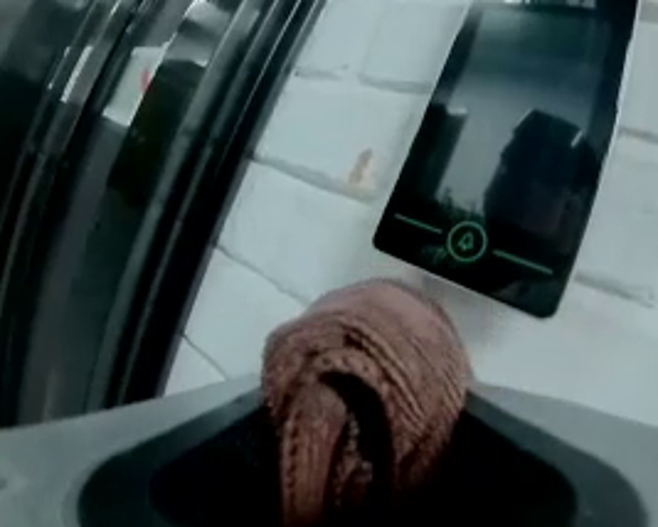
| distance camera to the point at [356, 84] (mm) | 191 |
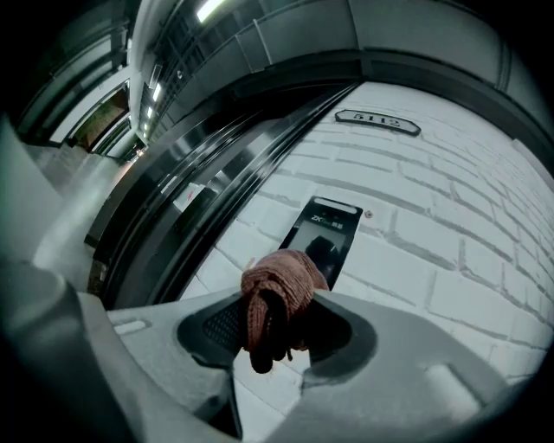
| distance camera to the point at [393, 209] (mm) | 153 |
